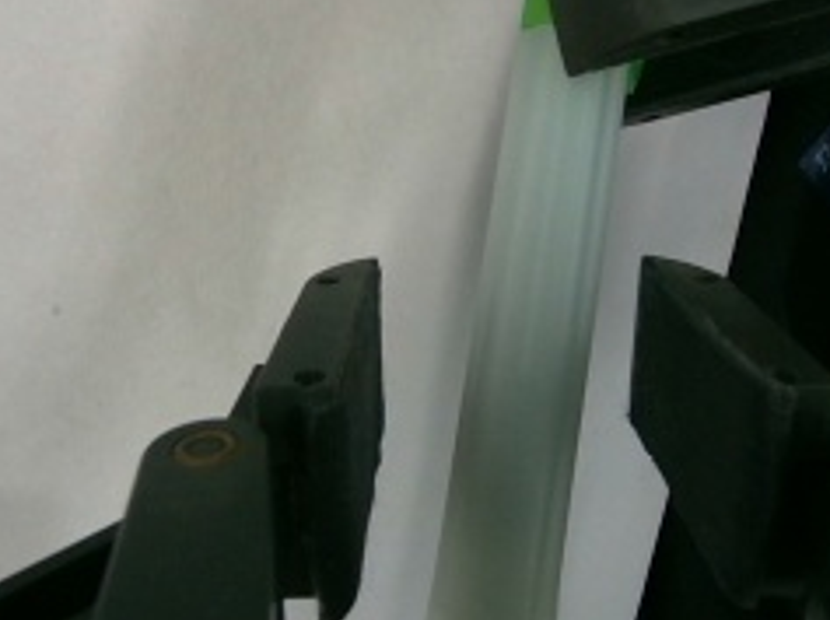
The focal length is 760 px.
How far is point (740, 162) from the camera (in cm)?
19.1
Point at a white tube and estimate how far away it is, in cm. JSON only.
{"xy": [492, 611], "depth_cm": 8.3}
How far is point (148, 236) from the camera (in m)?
0.151
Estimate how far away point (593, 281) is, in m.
0.087
